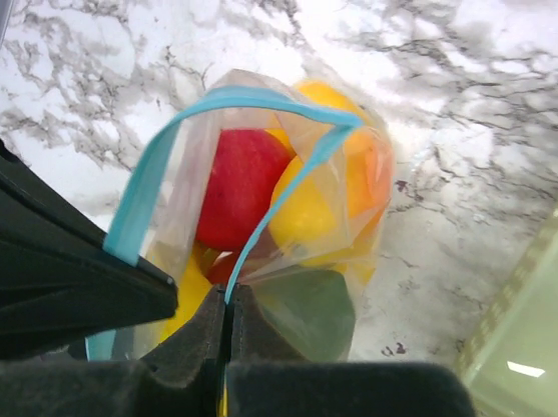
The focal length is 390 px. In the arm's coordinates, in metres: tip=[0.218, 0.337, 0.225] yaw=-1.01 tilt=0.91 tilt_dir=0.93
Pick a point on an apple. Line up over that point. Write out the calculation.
Apple: pixel (251, 159)
Going straight down, the gripper lands at: (348, 254)
Offset right in the picture ≈ -0.022 m
Offset up in the picture ≈ 0.061 m
Picture right, in the arm's axes = (cos(yaw), sin(yaw)) = (cos(-1.01), sin(-1.01)) = (0.532, -0.847)
Picture up, in the arm's axes = (-sin(yaw), cos(yaw)) = (0.847, 0.532)
Move = offset right · picture right + offset up · picture up = -0.022 · (0.532, -0.847) + 0.061 · (0.847, 0.532) = (0.040, 0.051) m
Target = tip + move = (0.218, 0.337) + (0.040, 0.051) = (0.258, 0.388) m
Length of the move = √(0.040² + 0.051²) = 0.065 m
Lined up to begin with (within 0.02 m)? 0.065 ≥ 0.02, so no
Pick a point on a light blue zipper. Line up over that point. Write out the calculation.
Light blue zipper: pixel (124, 239)
Going straight down, the gripper lands at: (348, 254)
Offset right in the picture ≈ -0.030 m
Offset up in the picture ≈ 0.021 m
Picture right, in the arm's axes = (cos(yaw), sin(yaw)) = (cos(-1.01), sin(-1.01)) = (0.532, -0.847)
Picture up, in the arm's axes = (-sin(yaw), cos(yaw)) = (0.847, 0.532)
Move = offset right · picture right + offset up · picture up = -0.030 · (0.532, -0.847) + 0.021 · (0.847, 0.532) = (0.002, 0.037) m
Target = tip + move = (0.218, 0.337) + (0.002, 0.037) = (0.220, 0.374) m
Length of the move = √(0.002² + 0.037²) = 0.037 m
Lined up to begin with (within 0.02 m)? 0.037 ≥ 0.02, so no
